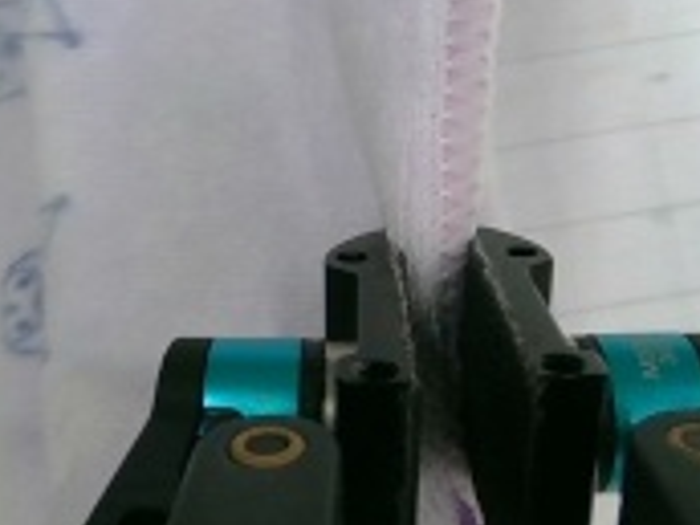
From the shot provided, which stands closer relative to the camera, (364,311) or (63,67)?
(364,311)

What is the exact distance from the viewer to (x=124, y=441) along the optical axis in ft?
0.62

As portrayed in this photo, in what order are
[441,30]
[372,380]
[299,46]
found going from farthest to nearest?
[299,46] → [441,30] → [372,380]

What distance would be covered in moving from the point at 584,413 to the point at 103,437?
0.440 feet

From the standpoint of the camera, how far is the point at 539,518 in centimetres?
8.3

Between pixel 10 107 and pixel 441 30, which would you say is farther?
pixel 10 107

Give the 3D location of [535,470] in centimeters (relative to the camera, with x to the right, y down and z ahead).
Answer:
(1.7, 1.9, 8.2)

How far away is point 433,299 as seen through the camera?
0.428ft

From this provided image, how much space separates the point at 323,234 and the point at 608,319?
6.6 centimetres

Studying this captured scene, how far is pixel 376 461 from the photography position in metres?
0.08

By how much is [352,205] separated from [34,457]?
8.8 cm

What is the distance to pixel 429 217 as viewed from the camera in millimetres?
132

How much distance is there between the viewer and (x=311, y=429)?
7.4 cm

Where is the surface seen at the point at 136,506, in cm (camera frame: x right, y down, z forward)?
(-1.8, 2.0, 7.3)

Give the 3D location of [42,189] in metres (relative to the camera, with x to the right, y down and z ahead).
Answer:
(-0.069, -0.016, 0.197)

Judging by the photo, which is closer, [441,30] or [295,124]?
[441,30]

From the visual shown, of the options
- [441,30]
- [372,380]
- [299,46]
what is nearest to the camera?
[372,380]

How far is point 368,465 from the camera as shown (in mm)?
81

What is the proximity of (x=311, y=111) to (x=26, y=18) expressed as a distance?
0.231 ft

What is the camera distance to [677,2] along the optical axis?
0.20 meters

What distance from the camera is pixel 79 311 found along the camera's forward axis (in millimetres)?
193

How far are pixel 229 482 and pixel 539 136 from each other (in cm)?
15.1

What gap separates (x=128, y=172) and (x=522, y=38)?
9.4cm
